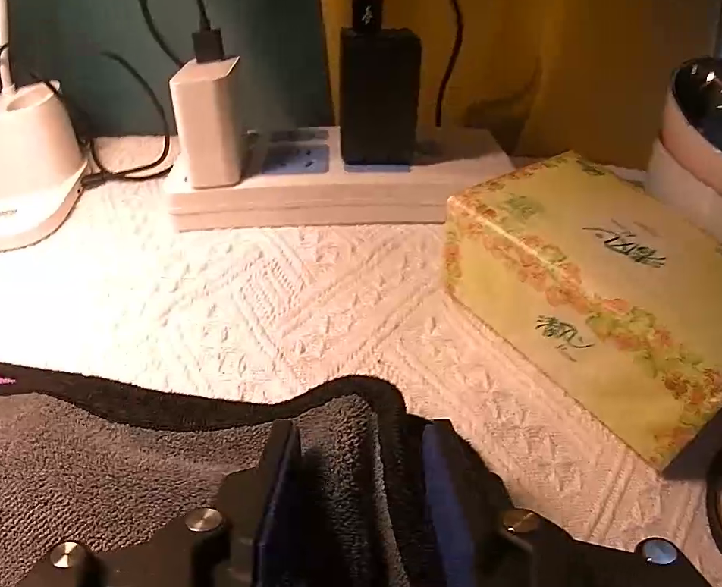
Report the depth value at the spot at pixel <41, 492>. Report lengths in inches. Round it. Reply in plain English.
Answer: Estimated at 4 inches.
Camera distance of the spot at pixel <218, 437> (inches)? Round it. Reply in plain English.
Answer: The camera is 5 inches from the spot at pixel <218, 437>.
Could you check if the spot at pixel <262, 199> is closer to the camera than 5.3 inches?
Answer: no
